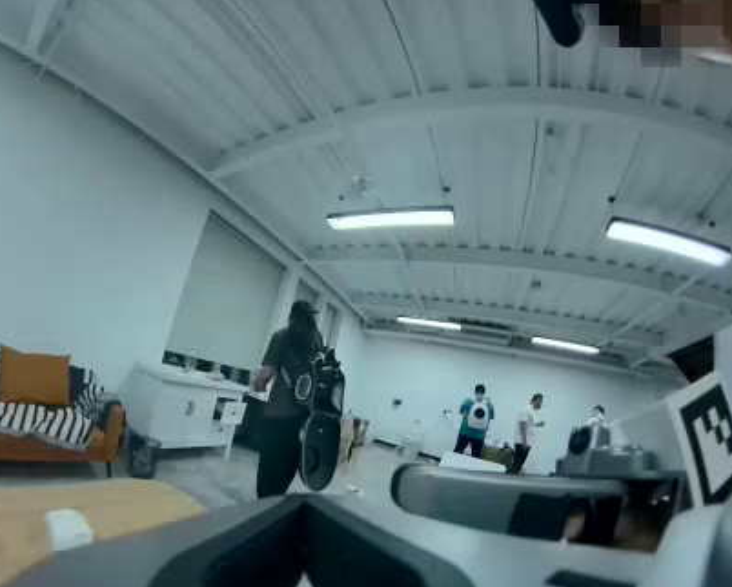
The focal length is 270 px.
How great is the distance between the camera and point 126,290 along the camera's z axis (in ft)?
5.90

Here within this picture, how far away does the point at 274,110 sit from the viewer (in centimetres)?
197.5

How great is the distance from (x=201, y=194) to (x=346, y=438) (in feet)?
10.92

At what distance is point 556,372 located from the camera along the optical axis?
490.7 cm

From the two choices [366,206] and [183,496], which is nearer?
[183,496]

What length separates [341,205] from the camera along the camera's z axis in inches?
119.42

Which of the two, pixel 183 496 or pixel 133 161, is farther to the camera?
pixel 133 161

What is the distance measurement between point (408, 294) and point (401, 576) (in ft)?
16.46

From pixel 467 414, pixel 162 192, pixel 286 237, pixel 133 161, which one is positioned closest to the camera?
pixel 133 161

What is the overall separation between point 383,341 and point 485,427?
2620mm

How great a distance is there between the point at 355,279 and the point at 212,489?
386.0 centimetres

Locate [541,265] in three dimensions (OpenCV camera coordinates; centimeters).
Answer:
(192.8, -37.1, 297.6)

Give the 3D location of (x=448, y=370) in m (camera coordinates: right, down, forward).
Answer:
(1.684, 1.477, 5.379)

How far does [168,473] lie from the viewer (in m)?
1.46

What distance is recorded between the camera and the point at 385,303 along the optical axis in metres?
5.12

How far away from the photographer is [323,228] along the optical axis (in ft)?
11.58

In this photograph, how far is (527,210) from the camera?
247.7 centimetres

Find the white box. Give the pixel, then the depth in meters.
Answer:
(68, 529), 0.243 meters
